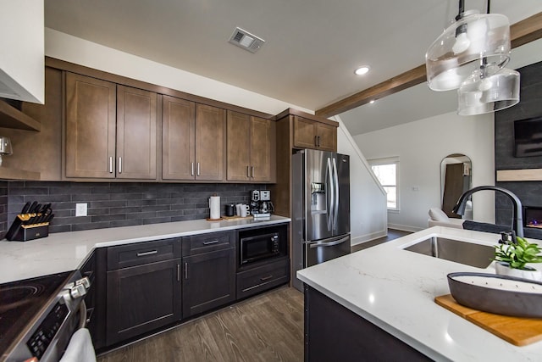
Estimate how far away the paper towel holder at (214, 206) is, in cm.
249.8
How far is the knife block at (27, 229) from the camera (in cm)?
153.2
